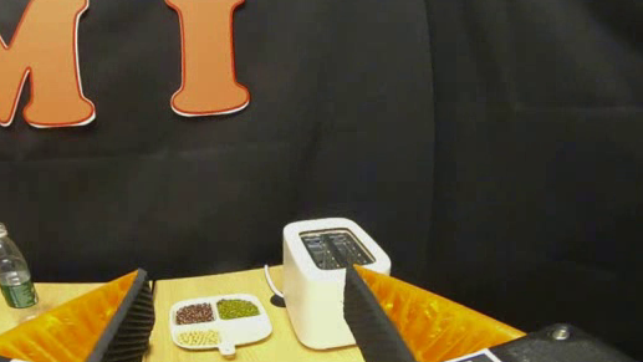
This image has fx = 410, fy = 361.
1. how much further back is point (510, 54) compared to point (75, 34)
(Unit: inches) Round it.
5 inches.
2. Let me know the depth of point (199, 315). (Unit: inches) Round it.
25 inches.
3. Point (462, 52) is how far from the camera, in inches? Round it.
34 inches.
4. Going by depth from the camera, is point (516, 205) the nearer one relative to point (571, 31)?
Nope.
5. depth of point (65, 27)
(Unit: inches) Round it.
24 inches.
6. need distance point (462, 52) to point (199, 315)
(Unit: inches) Round it.
33 inches.
7. Point (75, 34) and point (510, 54): distance, in inches? Round it.
36 inches.
8. Say how far point (65, 27) is from point (516, 205). (Unit: inches) Round it.
41 inches.
